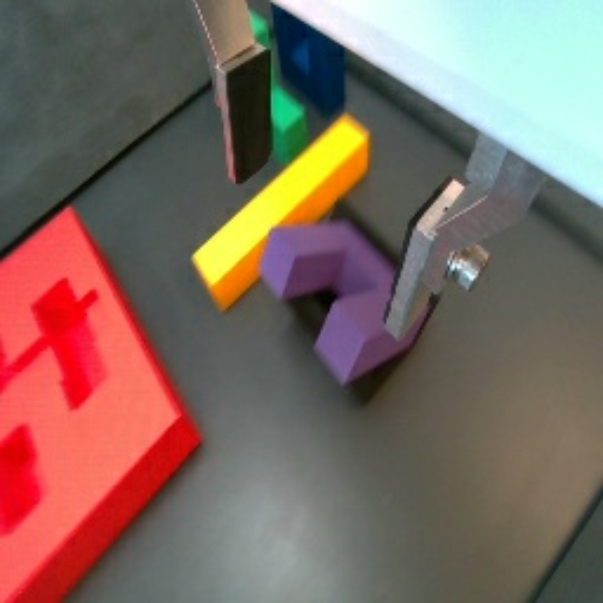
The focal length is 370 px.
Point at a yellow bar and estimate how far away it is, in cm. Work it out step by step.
Position in the image: (229, 262)
Edges: (208, 284), (366, 130)
Span in pixels = √((366 - 208)² + (284 - 130)²) = 221 px
Real span ≈ 20.3 cm
Distance from the camera = focal length × real span / span in pixels = 370 × 20.3 / 221 = 34.0 cm
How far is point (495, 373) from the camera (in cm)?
30.6
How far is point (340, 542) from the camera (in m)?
0.274
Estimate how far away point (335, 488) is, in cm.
28.9
